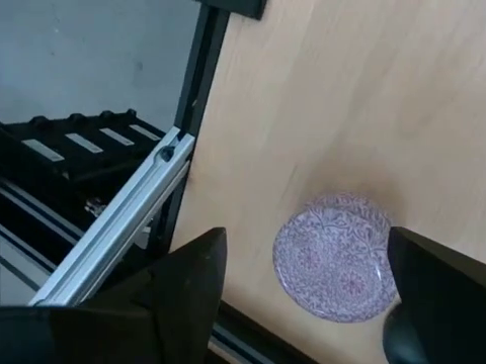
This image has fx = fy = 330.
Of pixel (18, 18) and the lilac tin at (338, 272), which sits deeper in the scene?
pixel (18, 18)
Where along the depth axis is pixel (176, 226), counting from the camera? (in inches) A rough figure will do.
10 in
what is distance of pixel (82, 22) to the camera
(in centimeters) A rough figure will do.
117 cm
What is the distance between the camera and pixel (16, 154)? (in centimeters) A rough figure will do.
32 cm
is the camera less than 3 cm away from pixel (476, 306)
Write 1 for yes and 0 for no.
0
